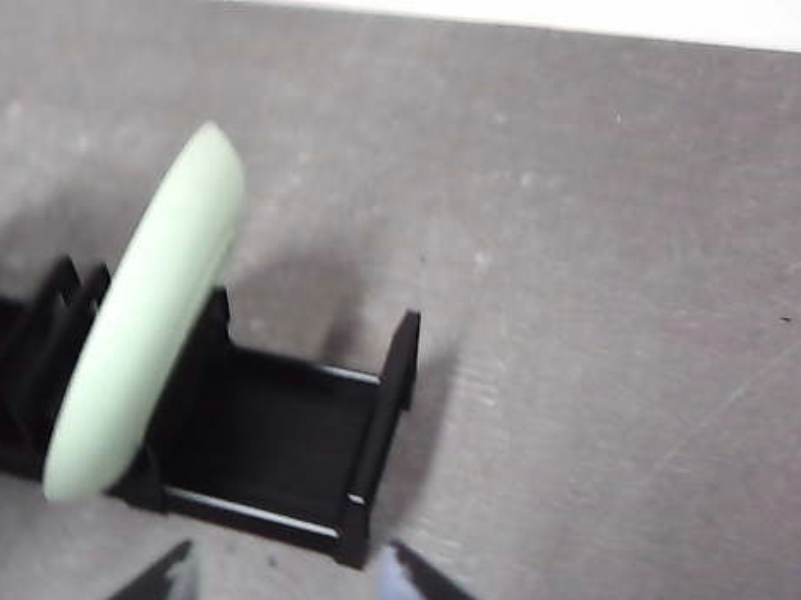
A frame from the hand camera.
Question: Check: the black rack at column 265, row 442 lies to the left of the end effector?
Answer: yes

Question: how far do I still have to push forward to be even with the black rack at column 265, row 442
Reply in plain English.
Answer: Only counting the approach direction, the black rack at column 265, row 442 is forward of the fingertip plane by 30.0cm.

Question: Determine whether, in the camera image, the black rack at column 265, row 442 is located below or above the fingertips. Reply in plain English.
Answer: The black rack at column 265, row 442 appears above the fingertips in the camera image.

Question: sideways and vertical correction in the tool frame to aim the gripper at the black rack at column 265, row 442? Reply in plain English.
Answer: The sideways and vertical offset from the gripper's axis to the black rack at column 265, row 442 is 1.5cm left and 10.9cm down.

